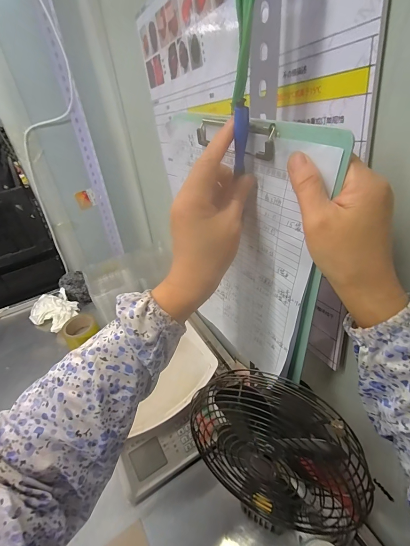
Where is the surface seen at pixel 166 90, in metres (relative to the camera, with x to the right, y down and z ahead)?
(-0.072, -0.339, 0.526)

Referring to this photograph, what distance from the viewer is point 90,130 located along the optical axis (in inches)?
33.04

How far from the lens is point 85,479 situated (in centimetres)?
23.7

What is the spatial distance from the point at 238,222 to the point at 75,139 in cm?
81.3

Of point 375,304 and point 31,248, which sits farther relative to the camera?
point 31,248

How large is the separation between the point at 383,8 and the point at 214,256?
0.21 metres

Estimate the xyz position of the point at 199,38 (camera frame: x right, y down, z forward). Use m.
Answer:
(-0.007, -0.323, 0.390)

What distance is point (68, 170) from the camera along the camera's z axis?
0.90 metres

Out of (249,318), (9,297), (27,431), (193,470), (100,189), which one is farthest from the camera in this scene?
(9,297)

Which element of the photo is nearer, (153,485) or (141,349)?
(141,349)

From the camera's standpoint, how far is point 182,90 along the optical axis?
474 millimetres

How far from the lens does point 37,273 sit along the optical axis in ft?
3.59

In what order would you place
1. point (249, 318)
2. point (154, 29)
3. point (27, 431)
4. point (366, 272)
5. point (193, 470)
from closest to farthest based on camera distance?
point (366, 272), point (27, 431), point (249, 318), point (154, 29), point (193, 470)

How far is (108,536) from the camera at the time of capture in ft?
1.66

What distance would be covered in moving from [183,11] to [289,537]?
810 mm

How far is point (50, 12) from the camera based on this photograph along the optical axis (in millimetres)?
688

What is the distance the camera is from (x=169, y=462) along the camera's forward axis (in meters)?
0.55

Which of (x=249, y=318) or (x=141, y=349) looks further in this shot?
(x=249, y=318)

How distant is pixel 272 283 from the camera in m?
0.30

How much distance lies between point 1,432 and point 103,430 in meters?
0.08

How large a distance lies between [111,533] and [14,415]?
1.491 feet

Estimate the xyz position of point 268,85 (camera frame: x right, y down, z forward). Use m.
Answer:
(0.055, -0.163, 0.247)

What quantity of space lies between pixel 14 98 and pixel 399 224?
95.1cm
